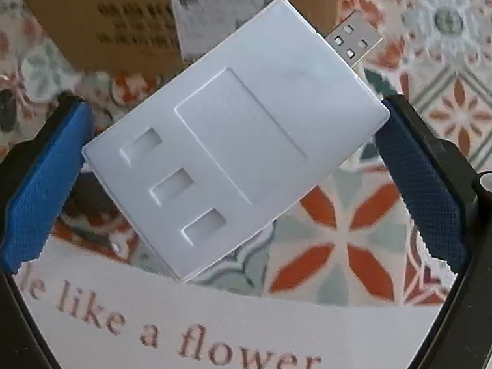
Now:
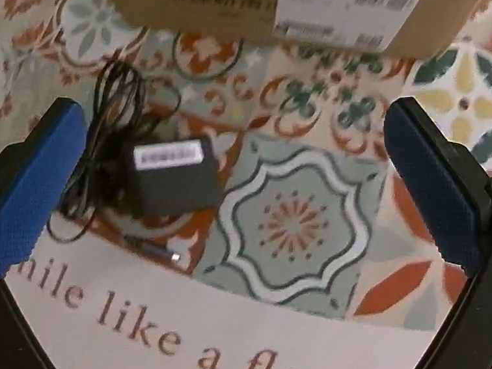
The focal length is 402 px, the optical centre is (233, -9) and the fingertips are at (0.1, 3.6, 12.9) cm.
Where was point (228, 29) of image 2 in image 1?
[148, 65]
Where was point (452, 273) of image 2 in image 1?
[358, 254]
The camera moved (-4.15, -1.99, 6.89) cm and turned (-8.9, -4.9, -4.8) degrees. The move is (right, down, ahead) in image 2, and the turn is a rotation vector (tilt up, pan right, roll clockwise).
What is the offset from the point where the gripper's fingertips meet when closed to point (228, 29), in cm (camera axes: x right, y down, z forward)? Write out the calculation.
Match in image 1: (148, 65)
Lens distortion: small
Without the rotation = (148, 65) rotated by (8.9, 4.9, 4.8) degrees = (181, -5)
Parallax in x = 181 - 228 = -47 px
Pixels from centre = 181 - 233 = -52 px
Depth = (focal length * move right - pixels from centre * move ahead) / parallax = (402 * (-4.15) - (-52) * 6.89) / (-47) = (-1668.3 - (-358.28)) / (-47) = -1310.02 / (-47) = 27.9 cm
Right of the camera = (x - centre x) * depth / focal length = (228 - 233) * 27.9 / 402 = -0.3 cm
Down from the camera = (y - centre y) * depth / focal length = (29 - (-9)) * 27.9 / 402 = 2.6 cm
Offset = (right, down, depth) - fingertips = (-0.3, 2.6, 27.9) - (0.1, 3.6, 12.9) = (-0.4, -1.0, 15.0) cm
If I closed now, would that point be between the fingertips? no
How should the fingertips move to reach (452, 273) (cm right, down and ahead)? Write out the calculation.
Match in image 1: (358, 254)
Lens distortion: too large to triangulate
Depth by eye ≈ 16.7 cm
Right of the camera ≈ 13.0 cm
Down from the camera ≈ 16.7 cm
Offset = (right, down, depth) - fingertips = (13.0, 16.7, 16.7) - (0.1, 3.6, 12.9) = (12.9, 13.1, 3.8) cm
If I closed now, would that point be between the fingertips? no
